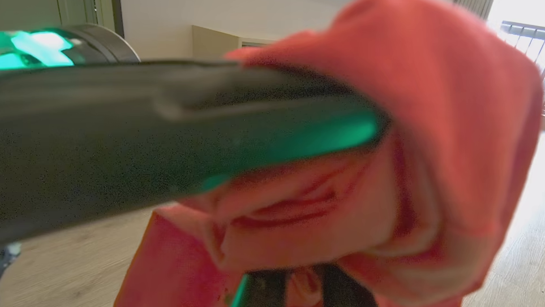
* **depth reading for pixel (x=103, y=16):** 4 feet
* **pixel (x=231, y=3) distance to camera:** 5 feet
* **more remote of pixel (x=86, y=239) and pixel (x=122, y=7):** pixel (x=122, y=7)
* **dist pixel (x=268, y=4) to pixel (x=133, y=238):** 4 feet
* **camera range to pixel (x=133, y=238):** 3 feet
